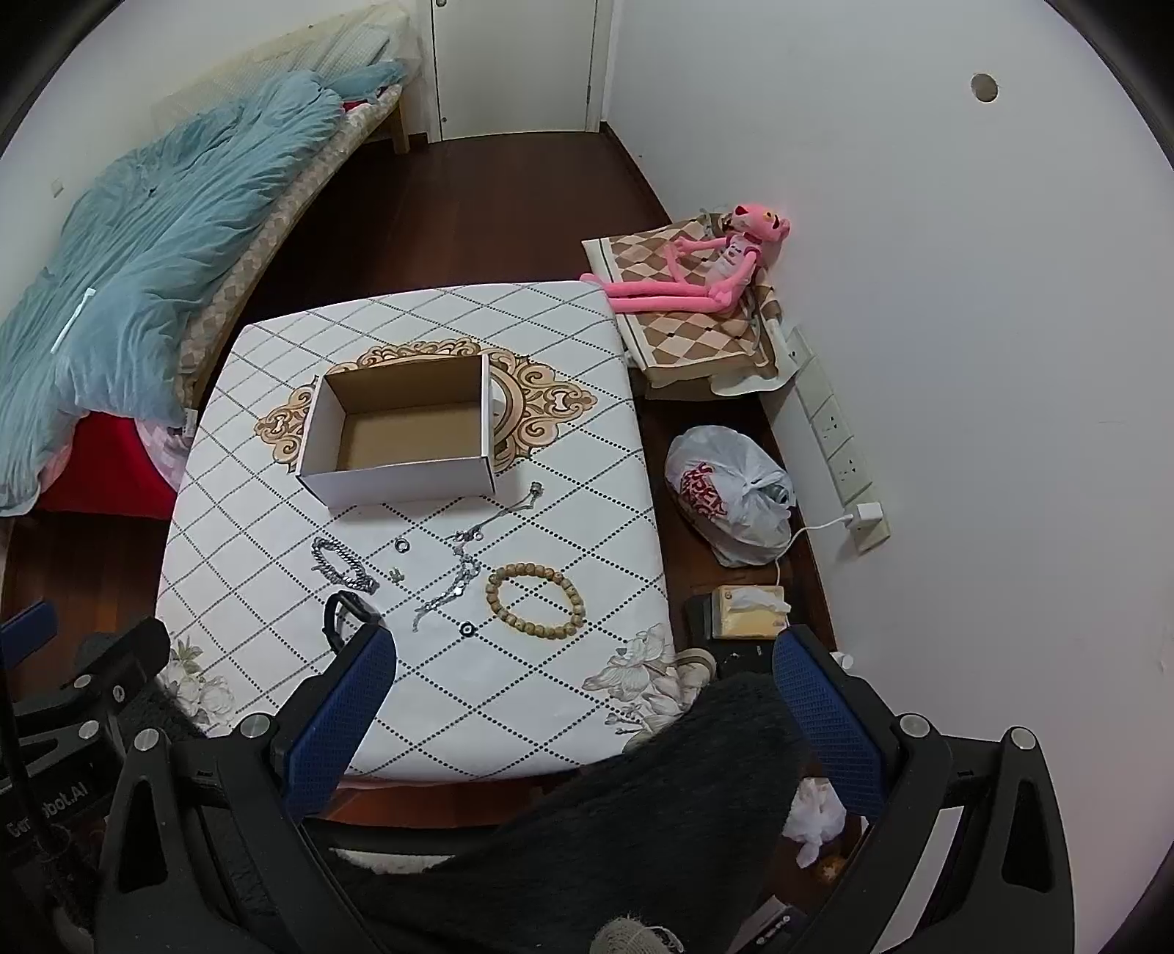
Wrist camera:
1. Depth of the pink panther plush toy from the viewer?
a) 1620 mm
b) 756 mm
b
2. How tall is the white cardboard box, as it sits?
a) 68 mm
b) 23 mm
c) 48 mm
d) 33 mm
a
